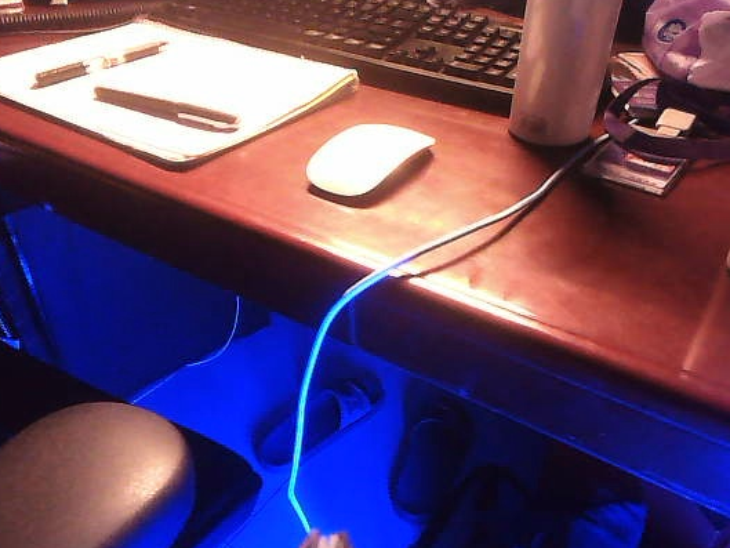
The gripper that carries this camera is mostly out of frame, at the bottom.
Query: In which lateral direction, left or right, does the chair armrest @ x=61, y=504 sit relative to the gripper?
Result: To reach the chair armrest @ x=61, y=504, the hand has to go left.
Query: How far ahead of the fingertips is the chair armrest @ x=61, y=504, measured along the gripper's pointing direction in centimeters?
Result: The along-axis distance from the fingertips to the chair armrest @ x=61, y=504 works out to 13.3 cm.
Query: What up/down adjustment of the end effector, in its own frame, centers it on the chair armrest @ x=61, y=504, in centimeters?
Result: The up/down offset of the chair armrest @ x=61, y=504 from the tool axis, in the end effector's frame, is 13.9 cm down.
